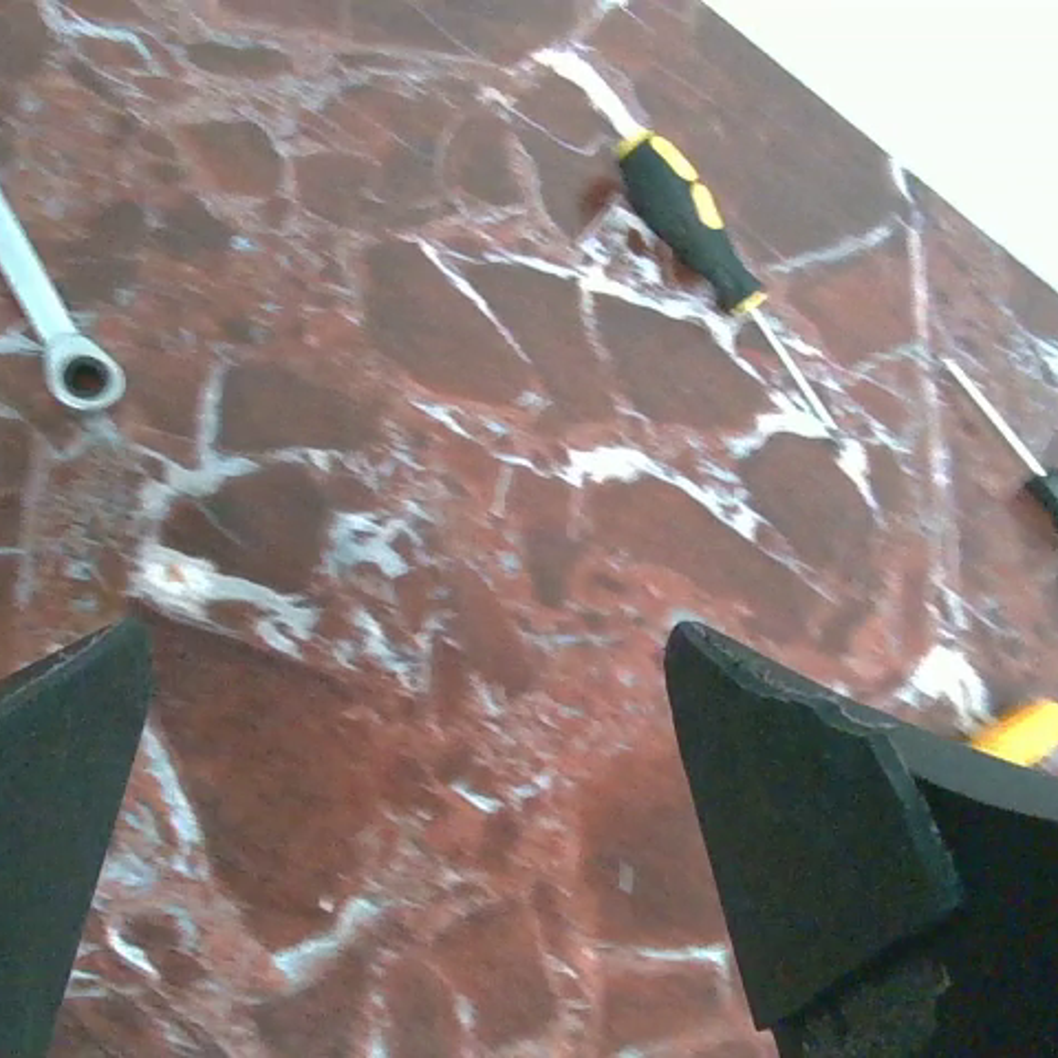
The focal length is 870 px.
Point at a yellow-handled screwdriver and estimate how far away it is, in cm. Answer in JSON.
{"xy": [664, 188], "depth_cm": 34.9}
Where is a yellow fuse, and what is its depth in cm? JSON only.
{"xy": [1041, 726], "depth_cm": 33.2}
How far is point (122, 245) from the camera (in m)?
0.260
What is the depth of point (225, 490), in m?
0.246
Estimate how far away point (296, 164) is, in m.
0.298
